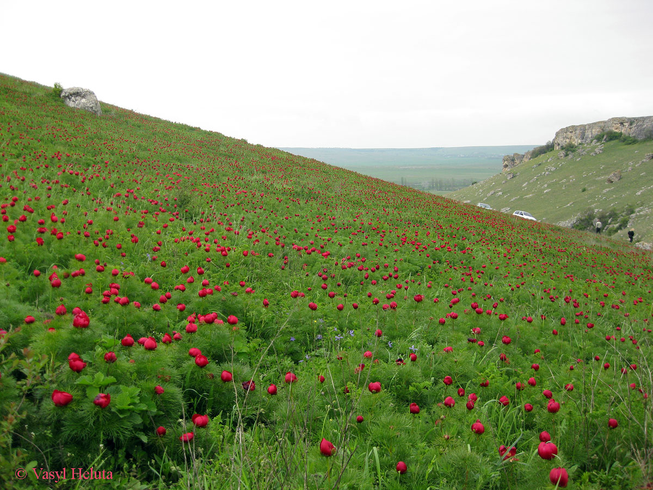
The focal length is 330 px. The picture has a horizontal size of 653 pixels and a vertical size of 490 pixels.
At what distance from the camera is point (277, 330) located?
4.57 m

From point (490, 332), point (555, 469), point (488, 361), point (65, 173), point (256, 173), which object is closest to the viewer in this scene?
point (555, 469)

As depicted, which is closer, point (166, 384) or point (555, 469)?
point (555, 469)

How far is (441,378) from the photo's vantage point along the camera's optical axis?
379 centimetres

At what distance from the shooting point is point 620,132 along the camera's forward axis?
225ft

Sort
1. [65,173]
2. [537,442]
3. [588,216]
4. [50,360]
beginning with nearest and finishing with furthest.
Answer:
[50,360]
[537,442]
[65,173]
[588,216]

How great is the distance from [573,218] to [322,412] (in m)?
52.3

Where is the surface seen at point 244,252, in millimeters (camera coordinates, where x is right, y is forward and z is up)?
(-1583, 6355, -142)

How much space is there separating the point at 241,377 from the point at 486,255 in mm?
10140

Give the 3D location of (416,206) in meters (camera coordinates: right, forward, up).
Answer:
(4.72, 17.23, 2.04)

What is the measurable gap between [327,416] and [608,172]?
2855 inches

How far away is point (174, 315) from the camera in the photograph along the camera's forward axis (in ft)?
12.6

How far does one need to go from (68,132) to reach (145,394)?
646 inches

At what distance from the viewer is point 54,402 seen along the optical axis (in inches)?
80.4

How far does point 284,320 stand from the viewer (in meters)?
4.56

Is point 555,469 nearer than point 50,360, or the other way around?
point 555,469

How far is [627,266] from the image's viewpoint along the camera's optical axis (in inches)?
559

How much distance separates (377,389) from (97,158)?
43.4 feet

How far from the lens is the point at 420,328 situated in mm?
4785

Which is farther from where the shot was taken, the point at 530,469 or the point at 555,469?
the point at 530,469

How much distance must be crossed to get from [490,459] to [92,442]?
2.85m

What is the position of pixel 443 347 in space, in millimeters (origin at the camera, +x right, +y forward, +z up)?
(1537, 4309, -1337)

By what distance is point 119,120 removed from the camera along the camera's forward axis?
2092 centimetres
